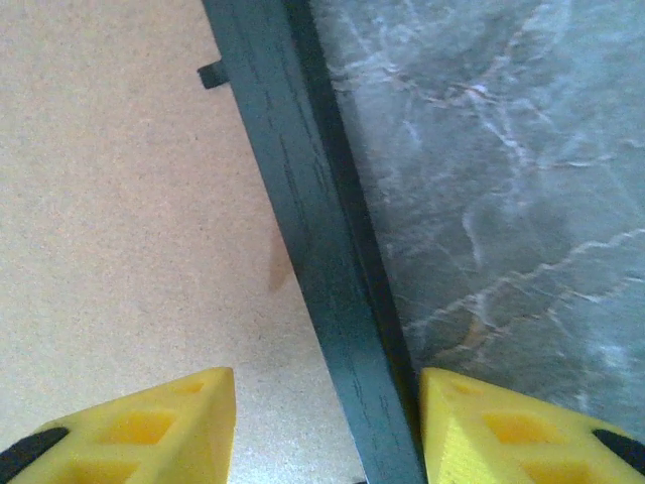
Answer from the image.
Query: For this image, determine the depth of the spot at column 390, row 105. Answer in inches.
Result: Somewhere near 3.1 in.
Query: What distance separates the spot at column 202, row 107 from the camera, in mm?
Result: The depth is 93 mm.
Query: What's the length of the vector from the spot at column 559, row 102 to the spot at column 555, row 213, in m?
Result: About 0.021 m apart.
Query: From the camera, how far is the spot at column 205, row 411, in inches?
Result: That's 2.8 in.
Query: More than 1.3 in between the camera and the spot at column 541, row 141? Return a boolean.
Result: True
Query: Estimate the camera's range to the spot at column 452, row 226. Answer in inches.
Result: It's about 3.3 in away.
